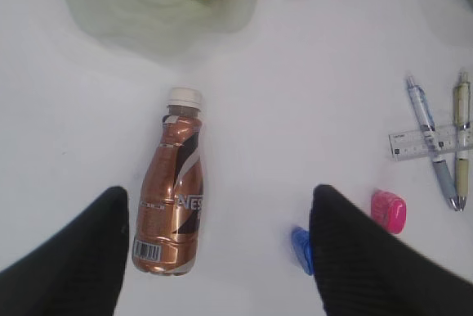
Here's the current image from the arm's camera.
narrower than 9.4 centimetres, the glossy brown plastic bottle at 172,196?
Yep.
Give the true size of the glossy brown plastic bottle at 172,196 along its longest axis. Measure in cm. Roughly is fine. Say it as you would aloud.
Sixteen centimetres.
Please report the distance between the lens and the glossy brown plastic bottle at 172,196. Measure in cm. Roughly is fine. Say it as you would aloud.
Thirty-five centimetres.
